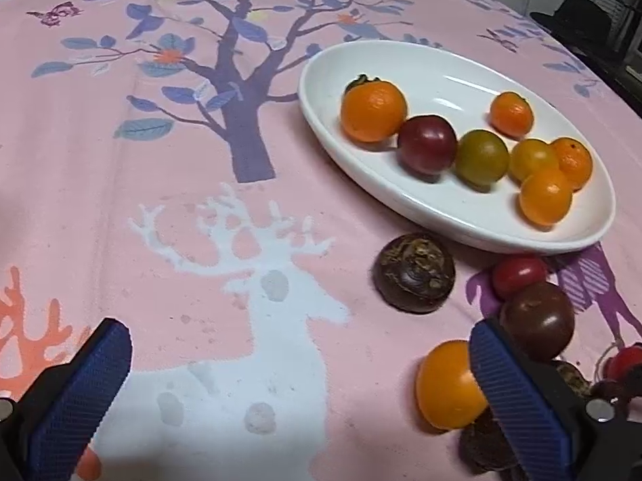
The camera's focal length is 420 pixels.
Which vertical edge of the picture, right or left, is furthest from the white oval ceramic plate at column 438, row 81?
left
Would the centre of the photo get closer to the white oval ceramic plate at column 438, row 81 if the white oval ceramic plate at column 438, row 81 were nudged slightly leftward?
yes
